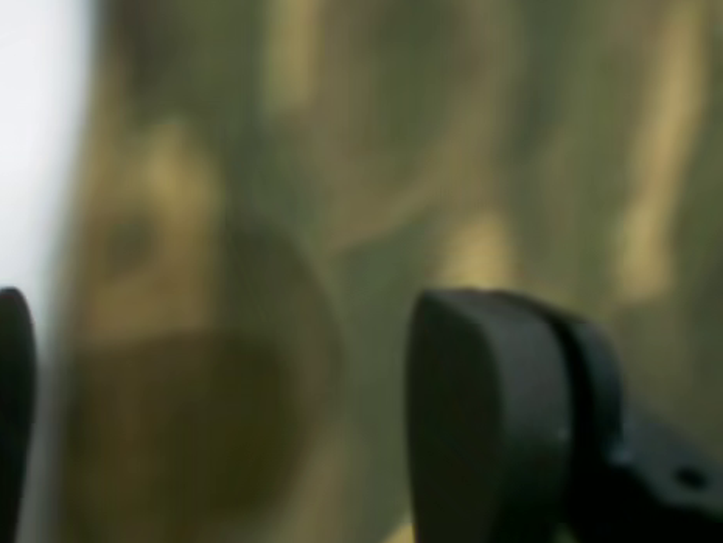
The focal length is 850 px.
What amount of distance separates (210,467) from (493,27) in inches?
3.61

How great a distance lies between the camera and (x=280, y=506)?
133 mm

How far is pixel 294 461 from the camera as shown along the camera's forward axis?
135 millimetres

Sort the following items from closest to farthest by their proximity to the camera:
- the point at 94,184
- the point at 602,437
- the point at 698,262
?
the point at 602,437 → the point at 94,184 → the point at 698,262

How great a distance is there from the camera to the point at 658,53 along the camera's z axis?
179mm

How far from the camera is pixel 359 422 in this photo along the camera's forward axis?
14.0cm

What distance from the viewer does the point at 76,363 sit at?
122 mm

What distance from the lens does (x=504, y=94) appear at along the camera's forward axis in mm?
160

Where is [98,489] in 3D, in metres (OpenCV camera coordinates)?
(-0.040, 0.033, 0.121)

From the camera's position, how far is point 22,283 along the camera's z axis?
0.12 metres

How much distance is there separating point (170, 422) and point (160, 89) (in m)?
0.05

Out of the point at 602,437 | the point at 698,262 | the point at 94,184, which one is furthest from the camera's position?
the point at 698,262

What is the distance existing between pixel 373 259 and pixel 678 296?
62 mm

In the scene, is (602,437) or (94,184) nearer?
(602,437)

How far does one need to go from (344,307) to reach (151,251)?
3.4cm

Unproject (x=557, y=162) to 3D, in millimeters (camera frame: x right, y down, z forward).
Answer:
(34, -19, 164)

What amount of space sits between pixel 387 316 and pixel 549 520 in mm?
69

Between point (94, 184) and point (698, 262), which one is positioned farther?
point (698, 262)

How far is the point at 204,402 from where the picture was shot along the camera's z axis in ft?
0.43

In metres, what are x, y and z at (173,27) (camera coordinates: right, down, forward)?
(-0.030, -0.037, 0.134)

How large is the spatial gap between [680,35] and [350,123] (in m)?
0.07

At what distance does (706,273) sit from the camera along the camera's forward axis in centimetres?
17.4

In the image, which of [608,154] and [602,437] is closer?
[602,437]
